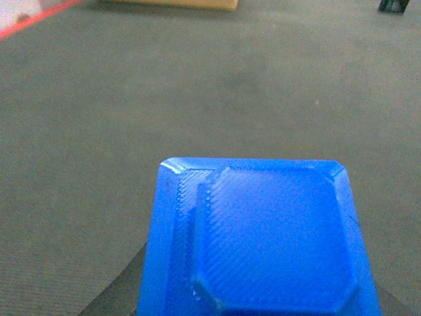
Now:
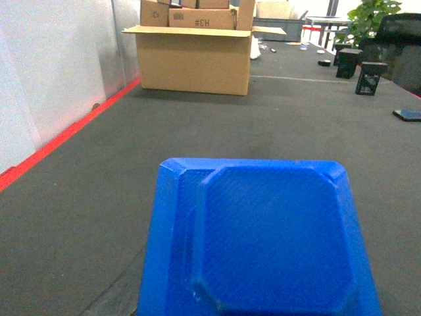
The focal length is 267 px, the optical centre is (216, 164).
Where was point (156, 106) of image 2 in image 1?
[108, 21]
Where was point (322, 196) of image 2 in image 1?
on the gripper
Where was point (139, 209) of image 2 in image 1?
[34, 166]
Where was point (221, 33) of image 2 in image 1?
out of view
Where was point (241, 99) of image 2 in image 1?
[227, 15]
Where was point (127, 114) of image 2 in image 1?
[64, 29]
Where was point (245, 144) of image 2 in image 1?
[226, 69]
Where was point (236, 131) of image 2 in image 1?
[215, 53]
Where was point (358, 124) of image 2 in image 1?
[385, 46]
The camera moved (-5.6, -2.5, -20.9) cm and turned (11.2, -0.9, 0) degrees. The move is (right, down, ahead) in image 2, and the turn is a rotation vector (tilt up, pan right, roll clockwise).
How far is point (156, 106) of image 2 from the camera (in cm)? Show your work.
In image 1: (108, 21)
Lens distortion: small
Without the rotation = (108, 21) rotated by (-11.2, 0.9, 0) degrees = (121, 83)
Shift in x = 121 - 156 = -35 px
Pixels from centre = 121 - 216 = -95 px
Depth = (focal length * move right - pixels from centre * move ahead) / shift = (267 * (-5.6) - (-95) * (-20.9)) / (-35) = (-1495.2 - 1985.5) / (-35) = -3480.7 / (-35) = 99.4 cm
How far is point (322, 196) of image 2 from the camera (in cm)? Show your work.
In image 1: it moves with the camera, so can't triangulate
Depth: about 6.5 cm
